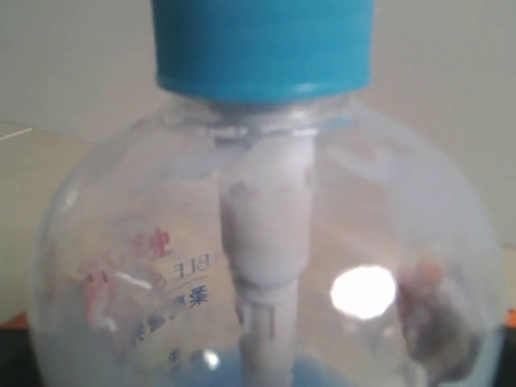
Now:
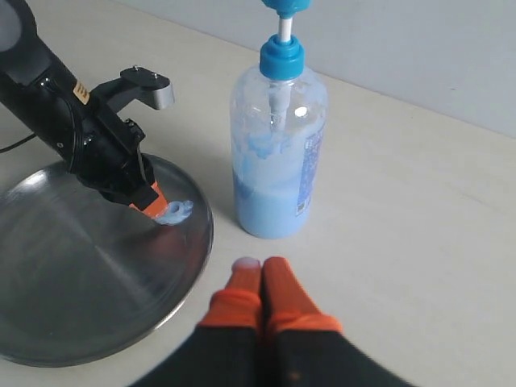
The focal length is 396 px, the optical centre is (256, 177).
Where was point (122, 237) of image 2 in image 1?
out of view
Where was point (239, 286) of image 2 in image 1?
on the gripper
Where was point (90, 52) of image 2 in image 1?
[27, 202]
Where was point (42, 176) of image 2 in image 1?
out of view
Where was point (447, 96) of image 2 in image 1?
out of view
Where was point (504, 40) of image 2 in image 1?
out of view
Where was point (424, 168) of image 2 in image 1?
out of view
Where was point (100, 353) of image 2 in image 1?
out of view
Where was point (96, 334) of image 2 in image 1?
out of view
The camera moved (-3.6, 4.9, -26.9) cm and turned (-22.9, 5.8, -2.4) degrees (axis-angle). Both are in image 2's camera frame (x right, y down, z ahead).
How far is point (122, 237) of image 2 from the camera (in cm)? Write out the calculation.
Match in image 1: out of view, so can't triangulate
Depth by eye ≈ 45.2 cm
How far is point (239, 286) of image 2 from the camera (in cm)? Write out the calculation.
Match in image 1: it moves with the camera, so can't triangulate
Depth by eye ≈ 9.7 cm
